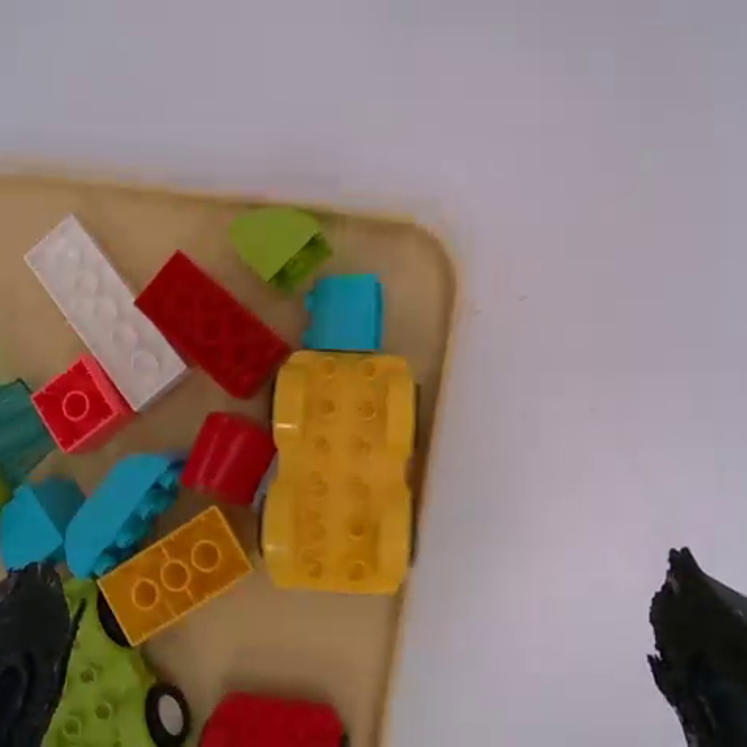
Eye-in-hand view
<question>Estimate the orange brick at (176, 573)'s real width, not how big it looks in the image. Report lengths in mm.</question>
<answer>Around 33mm</answer>
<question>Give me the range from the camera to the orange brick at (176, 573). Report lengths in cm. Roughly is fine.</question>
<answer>Around 26cm</answer>
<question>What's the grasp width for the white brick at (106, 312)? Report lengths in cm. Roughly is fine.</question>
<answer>Around 3cm</answer>
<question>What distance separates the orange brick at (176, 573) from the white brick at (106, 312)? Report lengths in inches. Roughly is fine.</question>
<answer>Around 5in</answer>
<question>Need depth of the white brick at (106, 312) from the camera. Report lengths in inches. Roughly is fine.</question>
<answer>Around 11in</answer>
